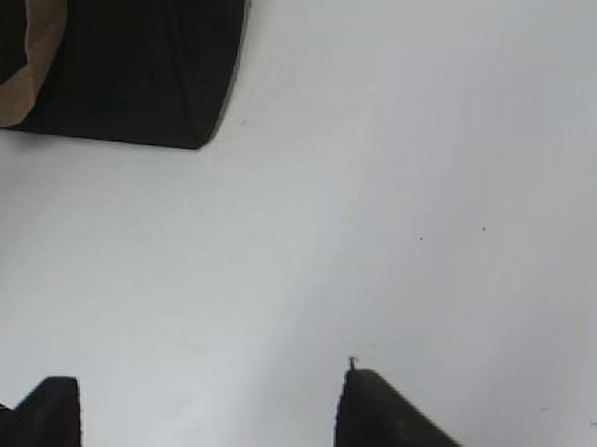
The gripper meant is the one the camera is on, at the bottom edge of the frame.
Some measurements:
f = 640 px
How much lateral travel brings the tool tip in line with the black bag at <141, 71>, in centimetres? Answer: Left by 3.2cm
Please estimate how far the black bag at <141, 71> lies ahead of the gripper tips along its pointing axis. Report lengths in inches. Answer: ~10.9in
